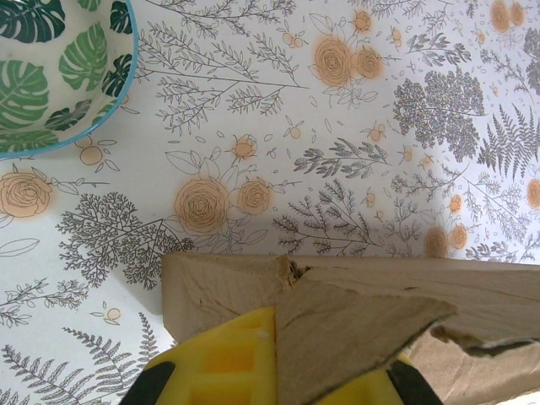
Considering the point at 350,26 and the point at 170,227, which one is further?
the point at 350,26

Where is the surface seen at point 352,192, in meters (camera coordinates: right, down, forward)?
(0.073, -0.009, 0.302)

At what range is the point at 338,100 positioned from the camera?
29.4cm

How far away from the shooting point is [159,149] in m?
0.224

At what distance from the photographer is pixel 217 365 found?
70 mm

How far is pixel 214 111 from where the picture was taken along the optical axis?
0.241 metres

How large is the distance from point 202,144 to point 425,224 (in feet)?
0.817

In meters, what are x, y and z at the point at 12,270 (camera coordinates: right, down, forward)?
(-0.150, 0.039, 0.187)

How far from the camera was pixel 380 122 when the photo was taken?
31.8 cm

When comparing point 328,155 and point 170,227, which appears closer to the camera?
point 170,227

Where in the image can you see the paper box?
(482, 291)

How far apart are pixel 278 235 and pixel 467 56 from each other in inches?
12.59

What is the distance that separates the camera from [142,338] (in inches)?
8.64

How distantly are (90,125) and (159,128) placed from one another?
2.71 inches

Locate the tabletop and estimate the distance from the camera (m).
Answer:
(279,101), 0.266 m

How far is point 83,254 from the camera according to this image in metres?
0.203

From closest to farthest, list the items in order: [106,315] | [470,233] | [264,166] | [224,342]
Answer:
1. [224,342]
2. [106,315]
3. [264,166]
4. [470,233]

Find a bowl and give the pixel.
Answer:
(51, 77)

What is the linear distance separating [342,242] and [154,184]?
6.60 inches

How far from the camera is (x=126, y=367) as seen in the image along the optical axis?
0.705ft
